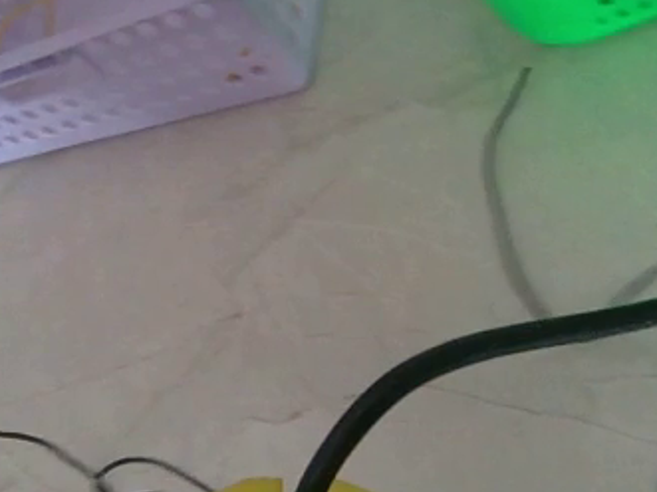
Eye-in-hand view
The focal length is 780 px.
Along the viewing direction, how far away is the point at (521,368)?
approx. 10.1 inches
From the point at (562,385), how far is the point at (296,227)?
approx. 5.0 inches
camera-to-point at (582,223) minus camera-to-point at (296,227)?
approx. -2.3 inches
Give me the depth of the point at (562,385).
approx. 9.8 inches
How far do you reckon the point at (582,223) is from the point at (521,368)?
approx. 2.1 inches
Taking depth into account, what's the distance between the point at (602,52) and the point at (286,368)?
approx. 6.6 inches
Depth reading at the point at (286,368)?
approx. 11.8 inches
